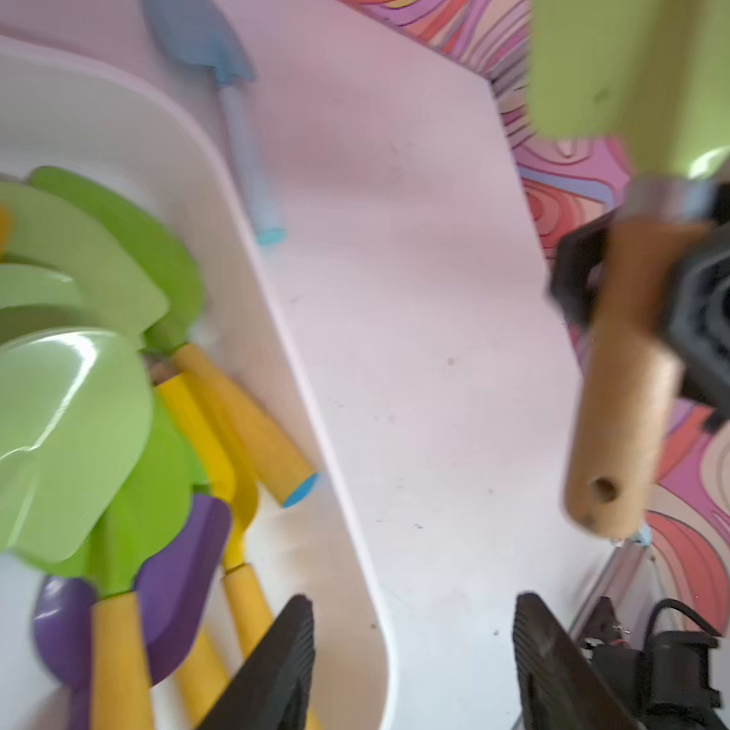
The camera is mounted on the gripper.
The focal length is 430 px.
Input: With y measured downward from the top of the image, whose center has the higher y number, the green shovel at x=623, y=397 or the blue shovel at x=233, y=124?
[A] the green shovel
[B] the blue shovel
Output: A
Input: Want the blue shovel at x=233, y=124 farther from the image centre? Push it from which side, left or right?
[A] left
[B] right
Output: B
Input: If the blue shovel at x=233, y=124 and the green shovel at x=623, y=397 were slid sideways until both sat on one line of sight from the camera, which would be hidden behind the other, the blue shovel at x=233, y=124 or the green shovel at x=623, y=397?
[A] the blue shovel
[B] the green shovel
Output: A
Input: If this photo were flipped horizontally, which side would the blue shovel at x=233, y=124 be on, left or right?
[A] left
[B] right
Output: B
Input: Which word, left or right, makes 'the green shovel at x=623, y=397 is not to the ___ of the gripper' true from the camera's view?
[A] left
[B] right
Output: A
Input: Cutting a taut straight cable from the camera to each object, which object, the green shovel at x=623, y=397 or the blue shovel at x=233, y=124, gets the longer cable?
[A] the green shovel
[B] the blue shovel
Output: B
